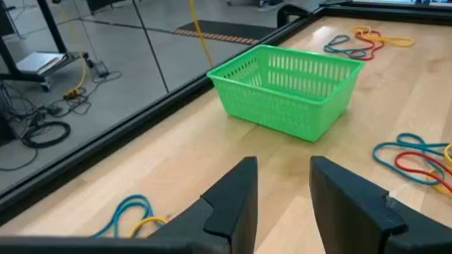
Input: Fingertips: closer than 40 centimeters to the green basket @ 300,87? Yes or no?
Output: Yes.
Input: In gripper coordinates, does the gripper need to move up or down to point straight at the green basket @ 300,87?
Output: Down.
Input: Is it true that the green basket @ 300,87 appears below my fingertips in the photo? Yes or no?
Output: No.
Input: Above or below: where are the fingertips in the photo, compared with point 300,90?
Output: Below.
